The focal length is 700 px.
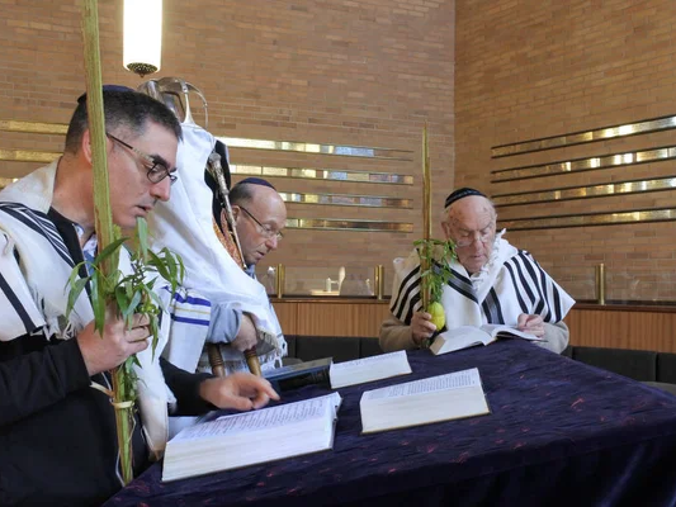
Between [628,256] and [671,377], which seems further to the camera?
[628,256]

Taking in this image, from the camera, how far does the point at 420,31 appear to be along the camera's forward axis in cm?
983

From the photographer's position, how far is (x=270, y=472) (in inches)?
45.0

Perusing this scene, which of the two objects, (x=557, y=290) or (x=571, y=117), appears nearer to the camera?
(x=557, y=290)

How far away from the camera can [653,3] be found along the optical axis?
7998mm

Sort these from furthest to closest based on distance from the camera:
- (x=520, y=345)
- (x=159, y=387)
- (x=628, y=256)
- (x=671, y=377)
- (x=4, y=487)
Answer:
(x=628, y=256), (x=671, y=377), (x=520, y=345), (x=159, y=387), (x=4, y=487)

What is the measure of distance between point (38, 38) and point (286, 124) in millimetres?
3075

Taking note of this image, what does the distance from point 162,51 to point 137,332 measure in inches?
316

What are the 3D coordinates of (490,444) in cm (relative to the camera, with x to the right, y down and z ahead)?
(25, 32, 117)

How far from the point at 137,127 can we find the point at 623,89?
784 centimetres

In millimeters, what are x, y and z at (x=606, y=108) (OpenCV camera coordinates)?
(3187, -1722, 8362)

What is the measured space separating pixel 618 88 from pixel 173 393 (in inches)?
309

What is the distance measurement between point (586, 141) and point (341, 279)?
3574 mm

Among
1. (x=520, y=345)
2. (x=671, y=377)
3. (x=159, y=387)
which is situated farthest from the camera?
(x=671, y=377)

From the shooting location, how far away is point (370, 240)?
9395mm

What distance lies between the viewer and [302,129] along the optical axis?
9184 mm

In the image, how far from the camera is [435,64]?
989 centimetres

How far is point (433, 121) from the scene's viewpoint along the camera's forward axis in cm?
980

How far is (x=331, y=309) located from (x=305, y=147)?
2973 millimetres

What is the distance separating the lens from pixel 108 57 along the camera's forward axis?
8446 millimetres

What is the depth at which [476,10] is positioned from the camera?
9.81 m

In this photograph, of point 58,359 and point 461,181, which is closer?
point 58,359

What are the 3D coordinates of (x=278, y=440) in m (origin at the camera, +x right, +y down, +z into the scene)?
(-0.11, 0.33, 1.25)
